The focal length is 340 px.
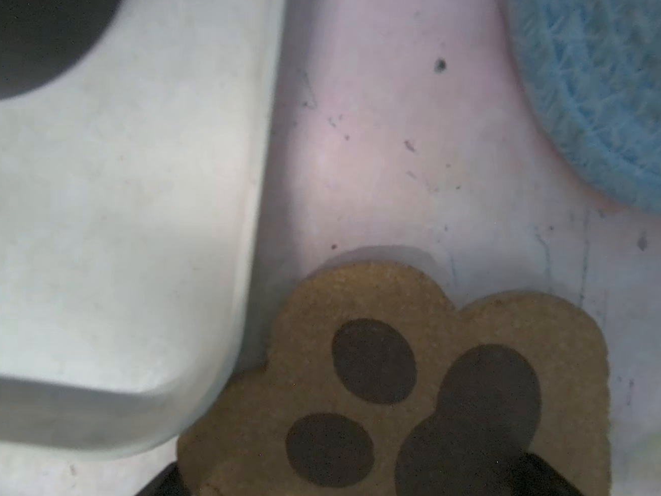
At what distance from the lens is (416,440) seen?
8.7cm

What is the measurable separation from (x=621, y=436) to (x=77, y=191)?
165 millimetres

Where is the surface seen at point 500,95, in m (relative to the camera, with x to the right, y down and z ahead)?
(0.045, -0.037, 0.090)

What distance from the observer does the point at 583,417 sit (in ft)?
0.29

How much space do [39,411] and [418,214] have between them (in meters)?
0.11

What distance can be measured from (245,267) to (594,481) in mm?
113

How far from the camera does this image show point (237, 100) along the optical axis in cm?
8.5

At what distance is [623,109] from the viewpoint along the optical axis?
0.09 meters

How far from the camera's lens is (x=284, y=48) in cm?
8.7

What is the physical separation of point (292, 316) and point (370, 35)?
68 millimetres

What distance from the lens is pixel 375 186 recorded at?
0.09 m

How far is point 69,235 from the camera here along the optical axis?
0.09 meters

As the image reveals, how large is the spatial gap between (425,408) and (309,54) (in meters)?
0.09

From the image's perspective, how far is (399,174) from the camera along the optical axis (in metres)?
0.09

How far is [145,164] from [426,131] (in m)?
0.07

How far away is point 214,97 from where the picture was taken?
0.278 feet

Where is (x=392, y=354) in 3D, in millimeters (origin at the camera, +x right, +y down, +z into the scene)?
(17, 26, 87)

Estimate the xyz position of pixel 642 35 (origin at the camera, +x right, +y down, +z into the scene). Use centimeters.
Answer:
(7.7, -4.9, 8.5)
